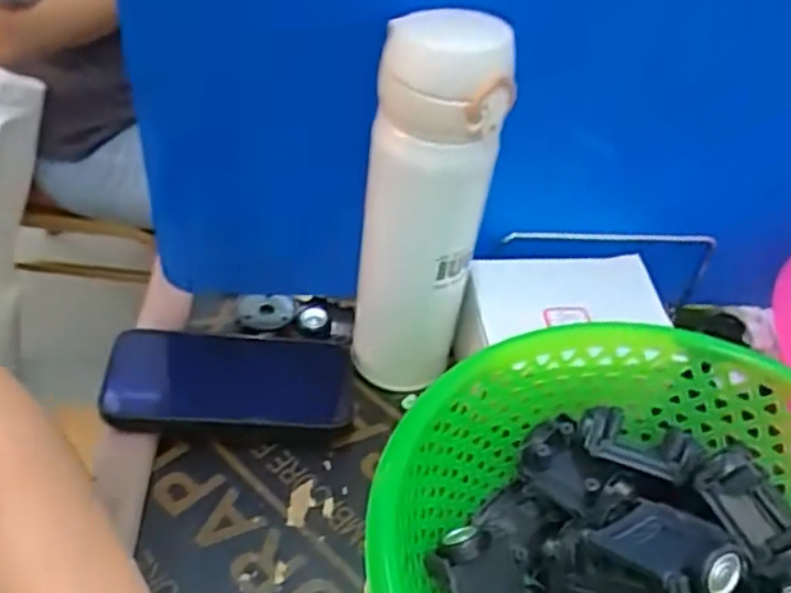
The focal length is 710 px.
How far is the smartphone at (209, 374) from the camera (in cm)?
44.5
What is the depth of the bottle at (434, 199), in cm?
40.7
